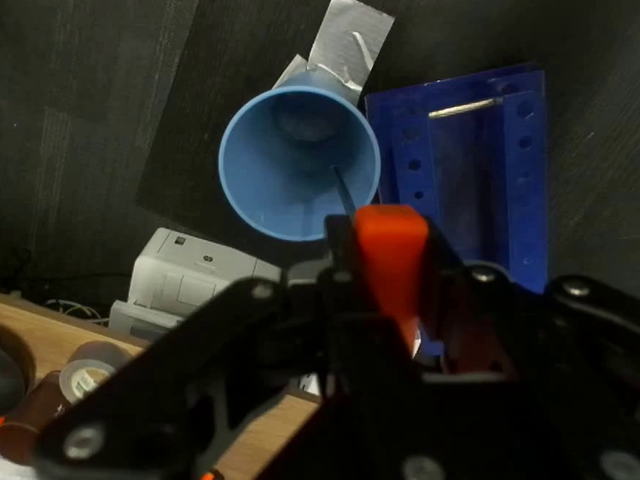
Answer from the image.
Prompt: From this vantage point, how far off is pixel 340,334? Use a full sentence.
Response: From the lens, pixel 340,334 is about 9.8 cm away.

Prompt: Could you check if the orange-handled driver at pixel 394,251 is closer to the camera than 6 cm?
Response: No

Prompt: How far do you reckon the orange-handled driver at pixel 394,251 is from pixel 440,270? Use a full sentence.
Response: As the crow flies, the orange-handled driver at pixel 394,251 to pixel 440,270 is 1.5 cm.

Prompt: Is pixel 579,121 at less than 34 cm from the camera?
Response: No

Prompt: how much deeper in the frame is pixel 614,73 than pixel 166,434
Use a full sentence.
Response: With pixel 166,434 set to zero depth, pixel 614,73 sits at 34.3 cm.

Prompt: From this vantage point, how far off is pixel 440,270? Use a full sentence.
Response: Pixel 440,270 is at a depth of 14.2 cm.

